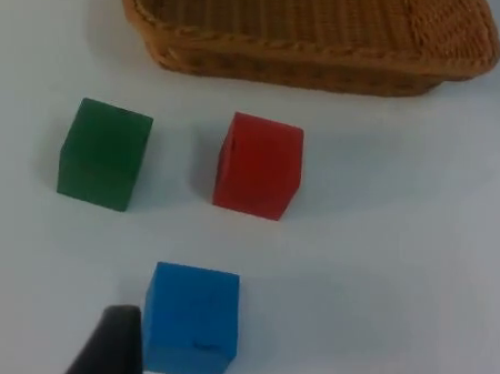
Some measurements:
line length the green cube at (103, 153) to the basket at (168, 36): 10.5 cm
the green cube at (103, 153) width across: 5.1 cm
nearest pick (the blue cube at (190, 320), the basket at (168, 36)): the blue cube
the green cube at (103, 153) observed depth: 43.2 cm
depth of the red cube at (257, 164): 44.7 cm
